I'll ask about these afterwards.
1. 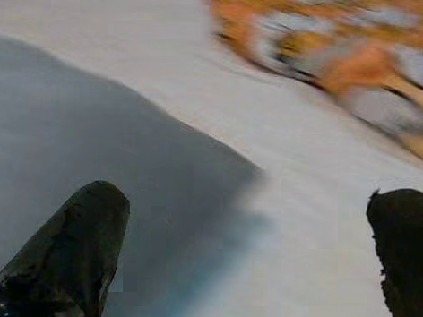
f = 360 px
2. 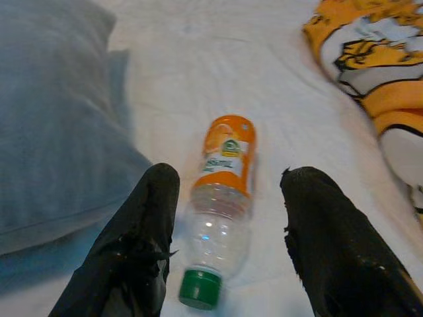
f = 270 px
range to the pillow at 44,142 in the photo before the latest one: 237 mm
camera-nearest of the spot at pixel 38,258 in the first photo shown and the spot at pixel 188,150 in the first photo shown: the spot at pixel 38,258 in the first photo shown
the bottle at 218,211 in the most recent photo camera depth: 243 mm
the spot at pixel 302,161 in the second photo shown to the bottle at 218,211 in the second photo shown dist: 135 mm
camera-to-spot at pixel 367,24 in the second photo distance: 584 mm
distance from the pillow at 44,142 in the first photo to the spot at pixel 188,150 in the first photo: 98 mm
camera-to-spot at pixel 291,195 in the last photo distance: 91 mm
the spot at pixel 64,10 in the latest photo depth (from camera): 289 mm
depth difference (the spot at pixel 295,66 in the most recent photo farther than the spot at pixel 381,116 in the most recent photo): 149 mm
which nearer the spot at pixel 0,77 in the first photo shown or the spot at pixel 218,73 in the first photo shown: the spot at pixel 0,77 in the first photo shown
